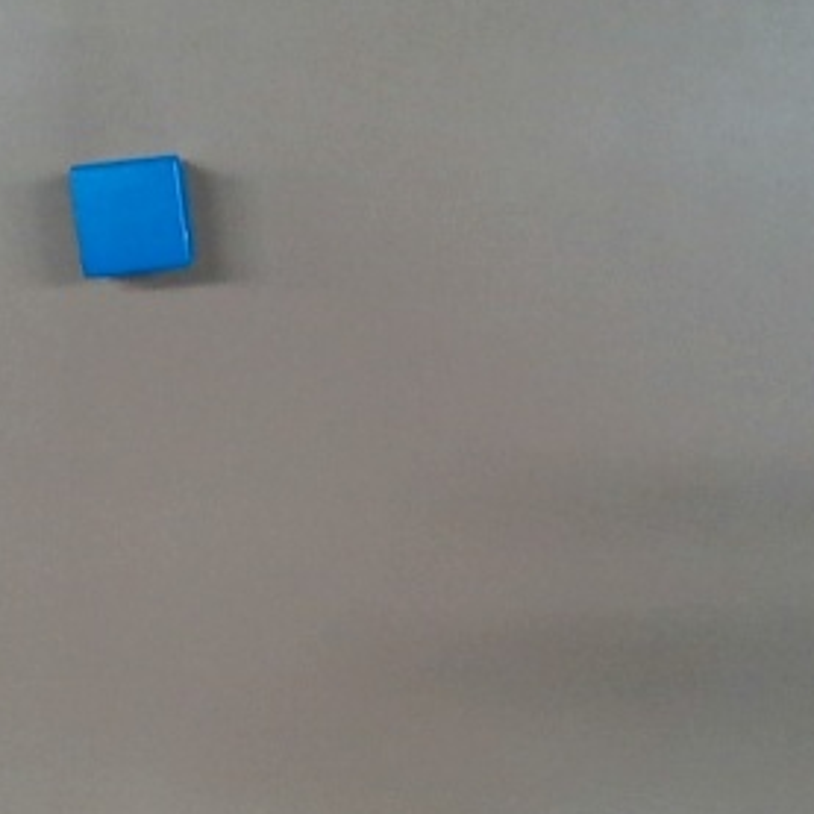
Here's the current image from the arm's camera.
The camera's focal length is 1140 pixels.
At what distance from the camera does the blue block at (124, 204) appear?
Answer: 51.2 centimeters
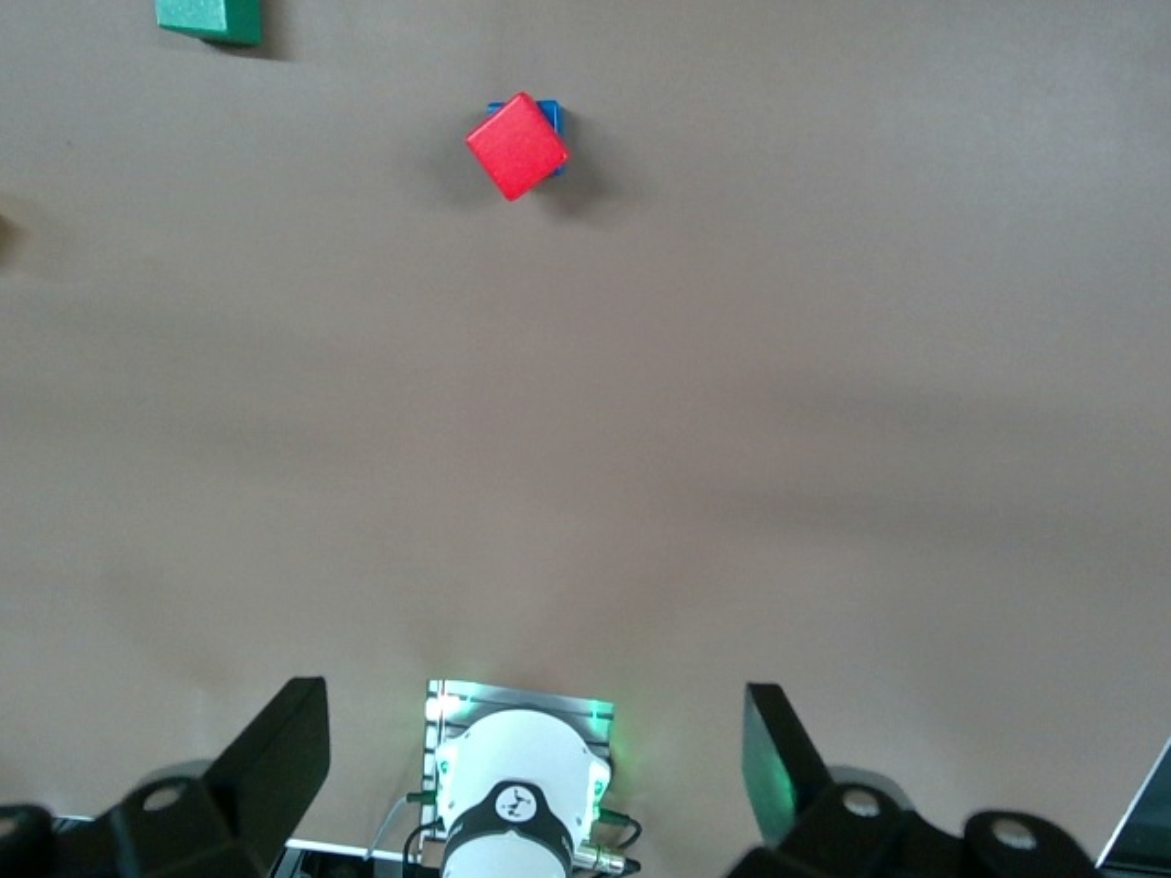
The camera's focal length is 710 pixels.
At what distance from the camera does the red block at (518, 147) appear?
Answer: 45.7 centimeters
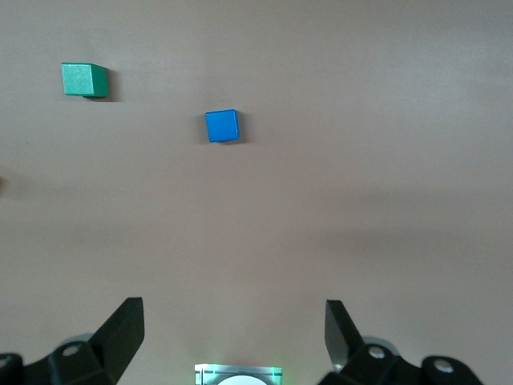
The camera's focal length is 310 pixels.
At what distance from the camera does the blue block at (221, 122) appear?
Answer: 51.9 centimeters
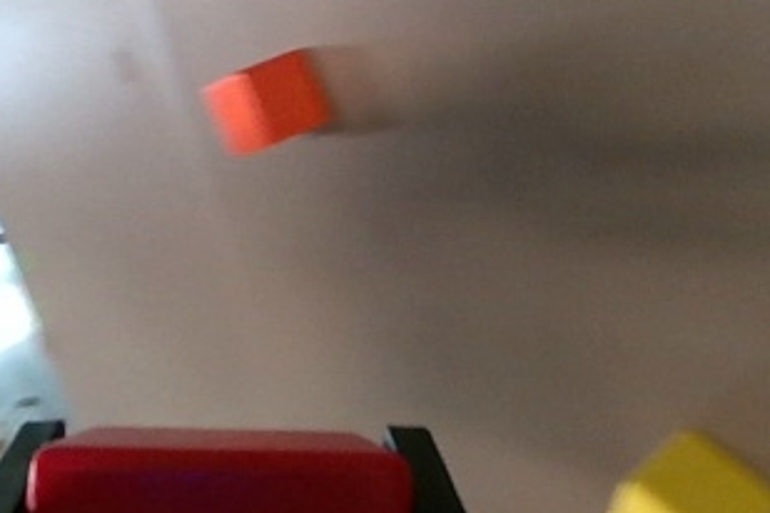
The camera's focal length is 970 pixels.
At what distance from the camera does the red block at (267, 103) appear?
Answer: 58.3 centimeters
